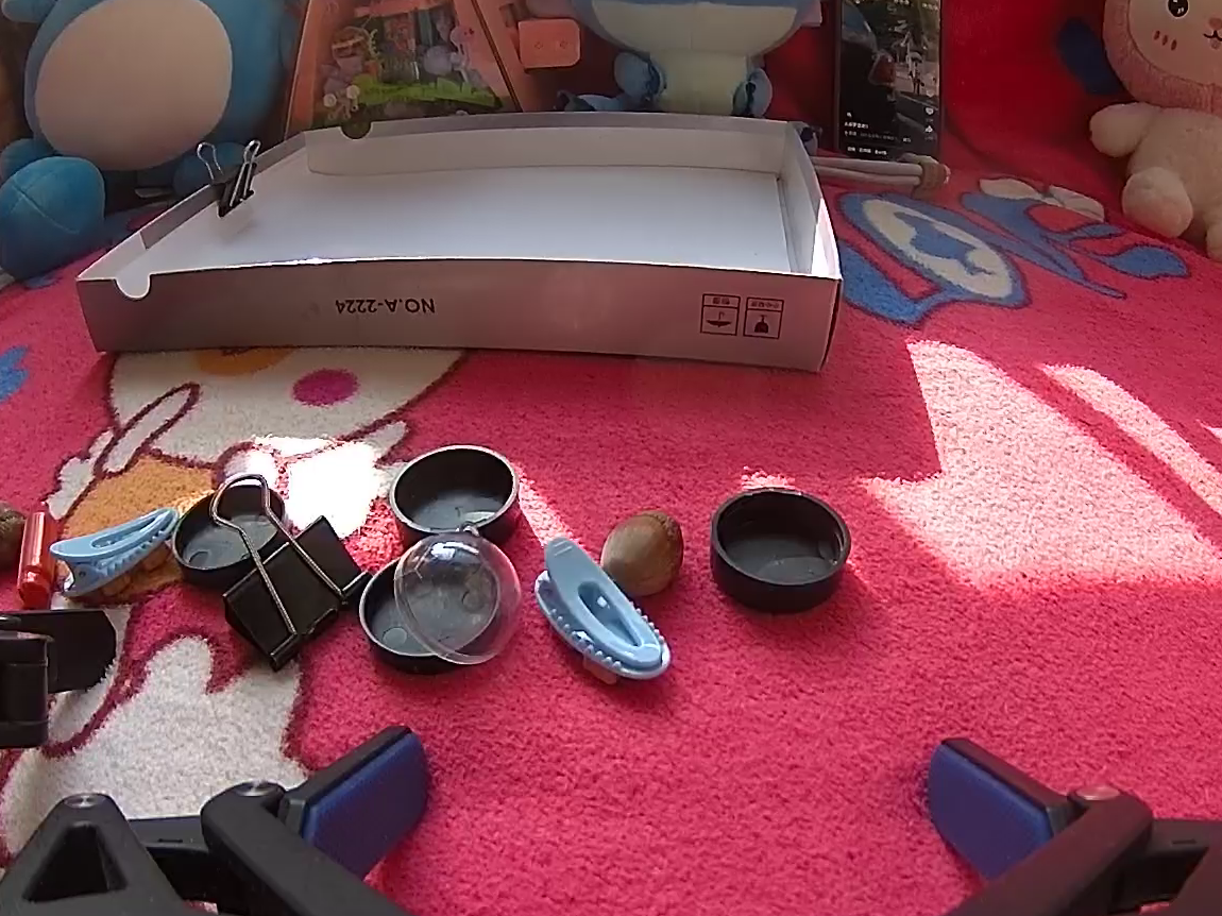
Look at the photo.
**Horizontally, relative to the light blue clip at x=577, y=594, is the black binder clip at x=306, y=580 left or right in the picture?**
Left

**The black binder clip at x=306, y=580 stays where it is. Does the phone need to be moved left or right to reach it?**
Left

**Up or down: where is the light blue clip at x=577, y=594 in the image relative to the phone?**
Down

